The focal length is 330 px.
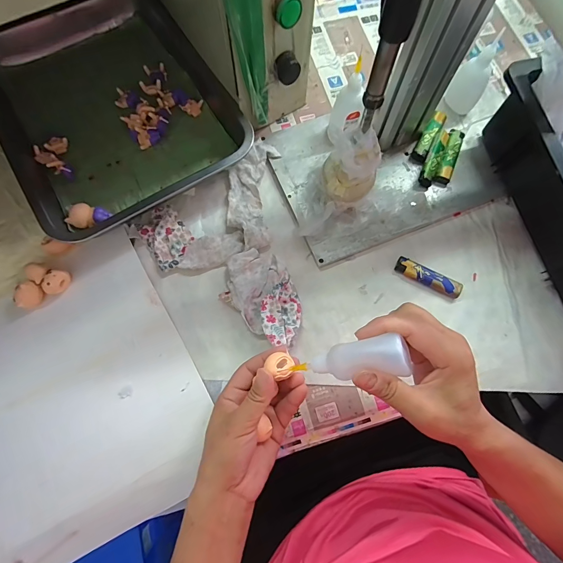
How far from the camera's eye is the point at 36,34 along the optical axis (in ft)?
1.528

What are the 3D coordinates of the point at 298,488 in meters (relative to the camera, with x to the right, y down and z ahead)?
(0.028, 0.338, 0.530)

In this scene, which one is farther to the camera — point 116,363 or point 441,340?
point 116,363

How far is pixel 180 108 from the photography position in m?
0.447

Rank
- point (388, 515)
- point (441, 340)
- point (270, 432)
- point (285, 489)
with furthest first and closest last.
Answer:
point (285, 489), point (388, 515), point (270, 432), point (441, 340)

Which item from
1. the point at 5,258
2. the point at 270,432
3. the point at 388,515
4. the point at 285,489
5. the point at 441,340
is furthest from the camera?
the point at 285,489

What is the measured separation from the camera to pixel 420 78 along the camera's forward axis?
0.344 meters

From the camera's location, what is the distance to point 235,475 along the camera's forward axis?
27.9 centimetres

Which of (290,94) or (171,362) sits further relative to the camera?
(290,94)

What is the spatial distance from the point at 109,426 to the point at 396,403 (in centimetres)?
29.4

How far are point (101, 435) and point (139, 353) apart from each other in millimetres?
90

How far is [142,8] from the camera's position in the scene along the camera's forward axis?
0.490 metres

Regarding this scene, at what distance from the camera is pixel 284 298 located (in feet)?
1.249

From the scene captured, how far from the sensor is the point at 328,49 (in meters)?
0.505

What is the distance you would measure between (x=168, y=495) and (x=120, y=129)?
448 millimetres

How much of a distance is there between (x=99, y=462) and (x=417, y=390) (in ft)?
1.063

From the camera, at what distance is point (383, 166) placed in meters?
0.437

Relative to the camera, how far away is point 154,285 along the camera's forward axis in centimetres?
39.1

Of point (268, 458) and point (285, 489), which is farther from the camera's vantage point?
point (285, 489)

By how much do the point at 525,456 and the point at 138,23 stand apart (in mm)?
715

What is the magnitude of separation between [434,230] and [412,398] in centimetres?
25.3

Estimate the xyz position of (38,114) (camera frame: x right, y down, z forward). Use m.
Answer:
(-0.325, -0.224, 0.446)

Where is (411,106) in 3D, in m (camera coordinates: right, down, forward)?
(0.151, -0.204, 0.380)
